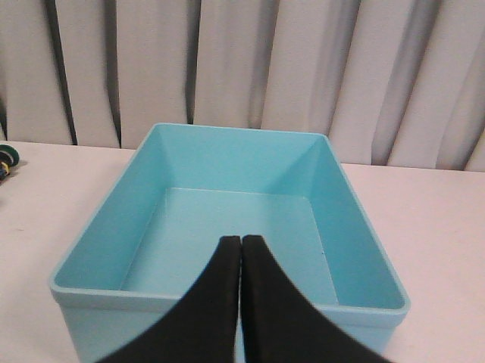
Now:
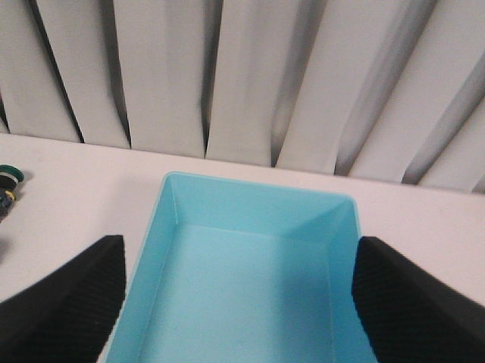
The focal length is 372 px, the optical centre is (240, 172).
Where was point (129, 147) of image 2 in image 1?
[119, 147]
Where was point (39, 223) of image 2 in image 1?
[30, 191]
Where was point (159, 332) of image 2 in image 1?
[148, 254]
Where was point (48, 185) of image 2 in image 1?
[41, 169]
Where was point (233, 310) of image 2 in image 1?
hidden
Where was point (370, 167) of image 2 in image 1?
[339, 147]
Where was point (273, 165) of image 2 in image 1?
hidden
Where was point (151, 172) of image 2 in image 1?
hidden
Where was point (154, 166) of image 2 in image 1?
hidden
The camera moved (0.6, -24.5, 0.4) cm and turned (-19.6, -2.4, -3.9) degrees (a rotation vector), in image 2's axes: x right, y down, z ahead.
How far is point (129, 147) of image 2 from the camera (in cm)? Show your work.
In image 1: (119, 147)
Lens distortion: small
Without the rotation = (119, 147) rotated by (19.6, 2.4, 3.9) degrees = (133, 3)
Parallax in y = 3 - 147 = -144 px
Pixels from centre = 3 - 172 = -169 px
Depth = (focal length * move down - pixels from centre * move ahead) / parallax = (372 * (-24.5) - (-169) * 0.4) / (-144) = (-9114 - (-67.6)) / (-144) = -9046.4 / (-144) = 62.8 cm
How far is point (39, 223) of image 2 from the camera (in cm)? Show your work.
In image 1: (30, 191)
Lens distortion: small
Without the rotation = (30, 191) rotated by (19.6, 2.4, 3.9) degrees = (44, 47)
Parallax in y = 47 - 223 = -176 px
Pixels from centre = 47 - 172 = -125 px
Depth = (focal length * move down - pixels from centre * move ahead) / parallax = (372 * (-24.5) - (-125) * 0.4) / (-176) = (-9114 - (-50)) / (-176) = -9064 / (-176) = 51.5 cm
